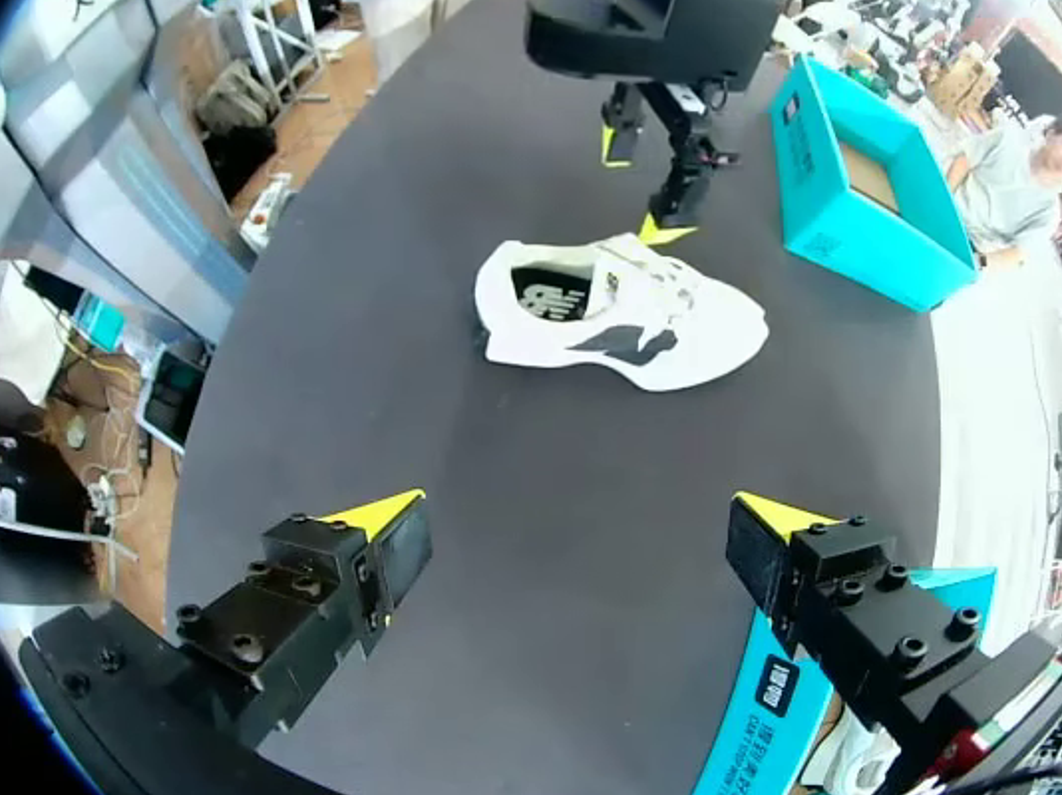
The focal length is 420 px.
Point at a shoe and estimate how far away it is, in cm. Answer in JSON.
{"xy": [621, 307], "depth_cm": 32.8}
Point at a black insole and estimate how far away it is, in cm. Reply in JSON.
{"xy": [549, 295], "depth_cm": 38.3}
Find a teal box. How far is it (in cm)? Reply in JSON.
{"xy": [913, 255], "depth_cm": 42.3}
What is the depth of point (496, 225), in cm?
45.2
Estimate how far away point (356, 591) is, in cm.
6.4
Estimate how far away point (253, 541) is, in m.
0.290
